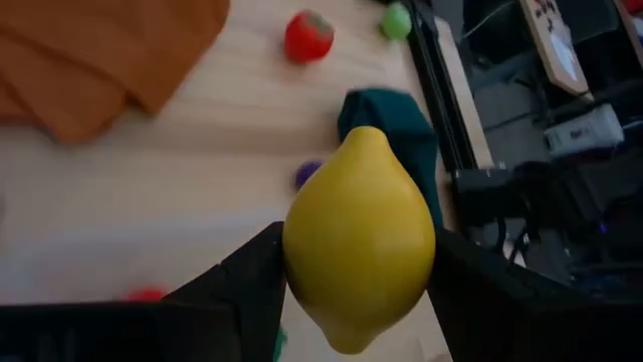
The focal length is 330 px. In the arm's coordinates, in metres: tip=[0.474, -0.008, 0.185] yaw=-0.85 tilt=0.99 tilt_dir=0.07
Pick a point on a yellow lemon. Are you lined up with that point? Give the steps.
Yellow lemon: pixel (359, 236)
Where the gripper would land if lowered straight down: (353, 241)
Error right in the picture ≈ -0.023 m
Error up in the picture ≈ -0.005 m
Picture right, in the arm's axes = (cos(yaw), sin(yaw)) = (cos(-0.85), sin(-0.85)) = (0.660, -0.751)
Picture up, in the arm's axes = (-sin(yaw), cos(yaw)) = (0.751, 0.660)
Move = error right · picture right + error up · picture up = -0.023 · (0.660, -0.751) + (-0.005) · (0.751, 0.660) = (-0.019, 0.014) m
Goal = tip + move = (0.474, -0.008) + (-0.019, 0.014) = (0.455, 0.006) m
Length of the move = √((-0.019)² + 0.014²) = 0.024 m
Lined up (within 0.02 m)? 0.024 ≥ 0.02, so no
